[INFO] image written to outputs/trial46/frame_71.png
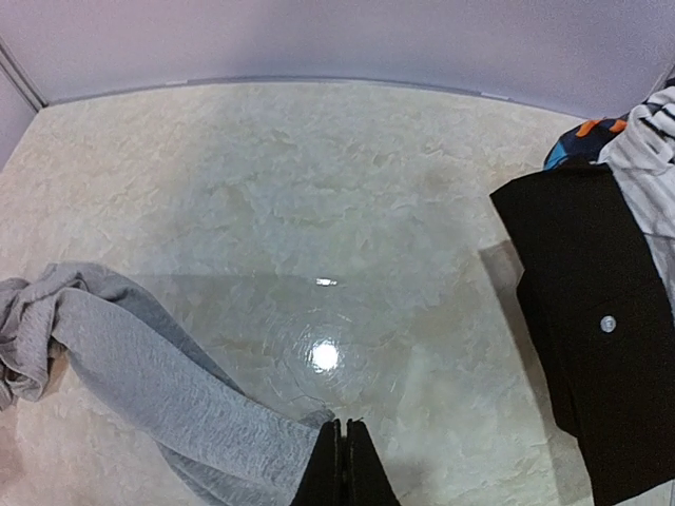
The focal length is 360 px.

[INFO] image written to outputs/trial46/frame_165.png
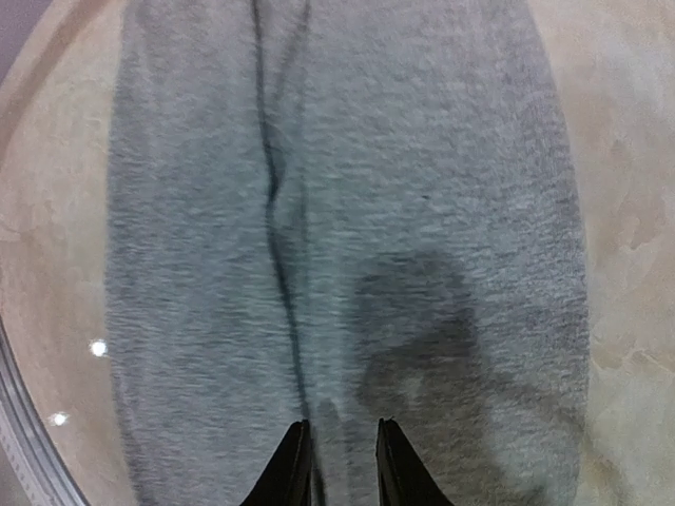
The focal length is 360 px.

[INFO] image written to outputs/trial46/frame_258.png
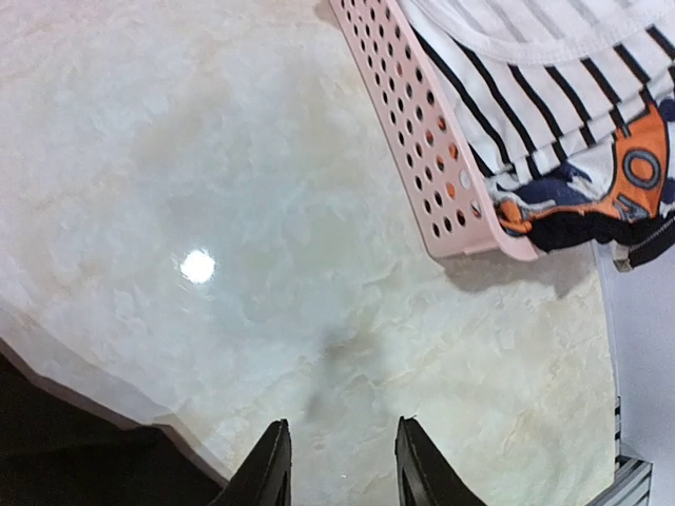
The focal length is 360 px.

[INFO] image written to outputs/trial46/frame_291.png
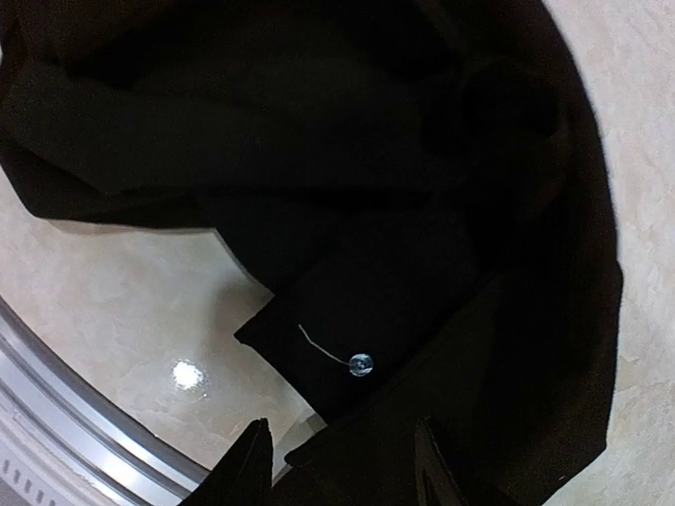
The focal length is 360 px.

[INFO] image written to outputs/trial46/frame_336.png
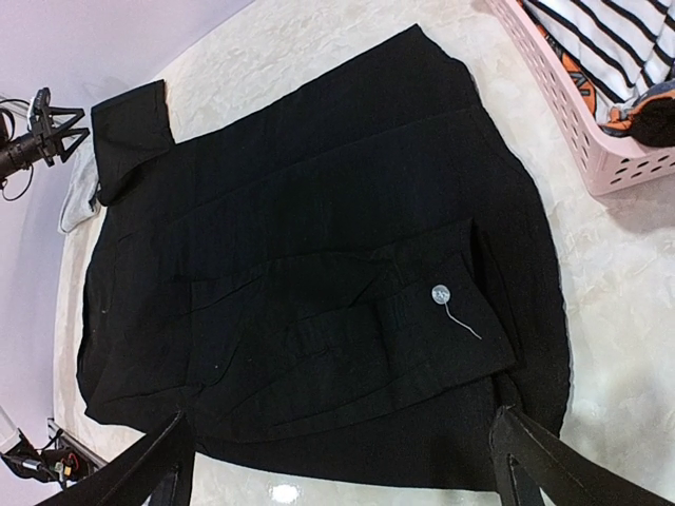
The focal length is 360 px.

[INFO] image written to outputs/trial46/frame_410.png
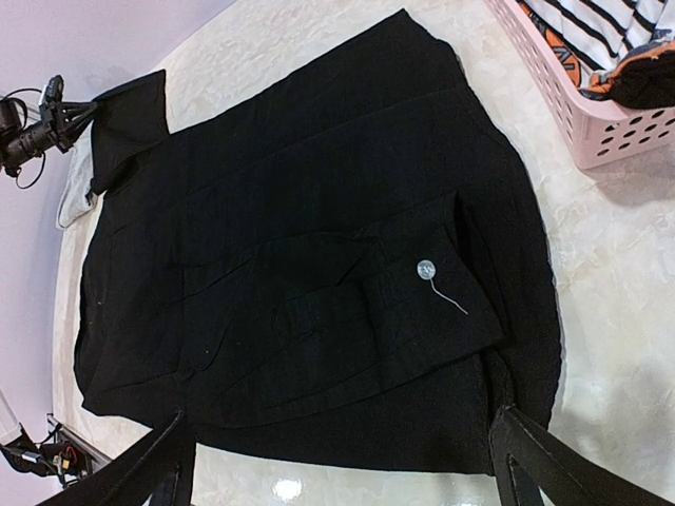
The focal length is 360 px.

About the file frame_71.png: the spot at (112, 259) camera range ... 37.7 centimeters
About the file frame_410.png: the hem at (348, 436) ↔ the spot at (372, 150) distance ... 20.7 centimeters
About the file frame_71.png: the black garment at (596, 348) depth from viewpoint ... 20.3 centimeters
